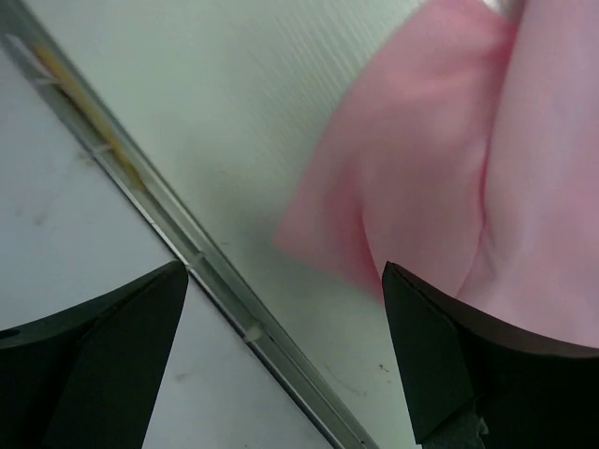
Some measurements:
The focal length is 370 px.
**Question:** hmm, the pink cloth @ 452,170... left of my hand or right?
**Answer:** right

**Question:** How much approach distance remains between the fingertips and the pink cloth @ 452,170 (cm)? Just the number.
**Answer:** 5.2

